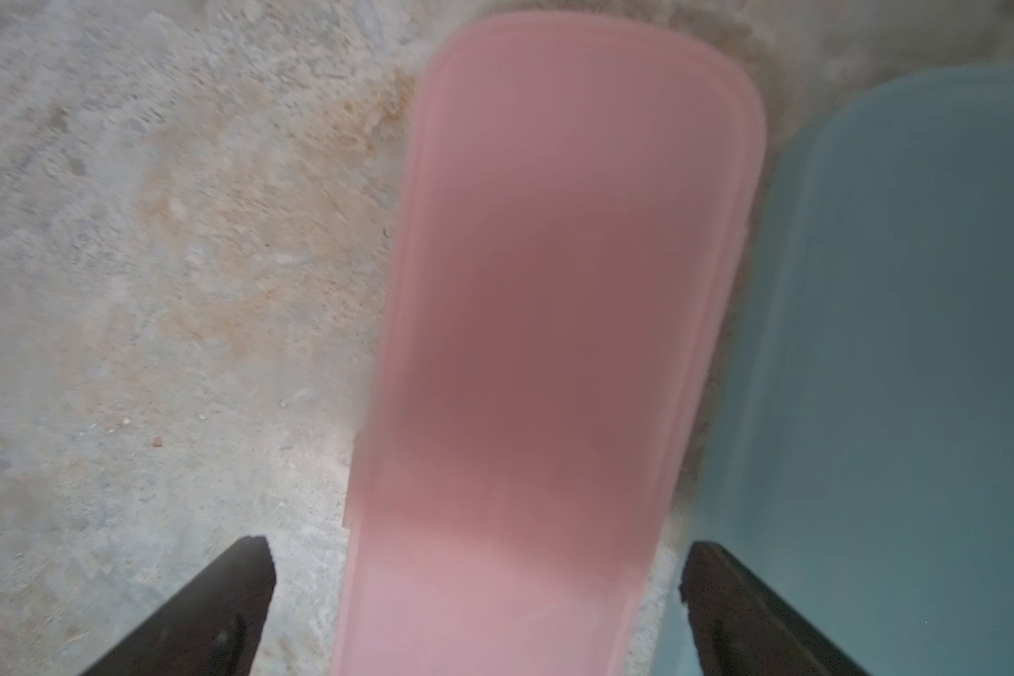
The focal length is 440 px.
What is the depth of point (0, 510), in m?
0.156
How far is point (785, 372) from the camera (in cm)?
10.8
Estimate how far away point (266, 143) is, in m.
0.121
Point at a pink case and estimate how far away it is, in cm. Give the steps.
Position in the image: (544, 301)
Endpoints: (383, 331), (703, 385)
Apparent span = sqrt((703 - 383)**2 + (385 - 331)**2) = 325 px
Real span ~ 8.5 cm
Distance from the camera = focal length * real span / apparent span = 440 * 8.5 / 325 = 11.5 cm
